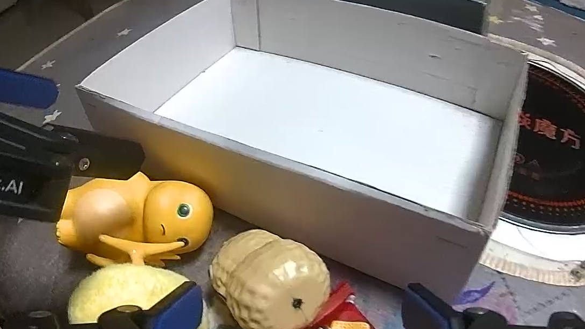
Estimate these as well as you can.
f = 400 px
1. Rotate the picture 90 degrees clockwise. Does the peanut end up below or above the orange toy?
A) below B) above
A)
2. After the peanut and the orange toy trade places, the orange toy ends up on which side of where it started in the image, right or left?
A) right B) left
A)
3. Suppose the picture is rotated 270 degrees counterclockwise. Is the white box at (388, 207) then in the bottom or top half?
A) bottom B) top
A)
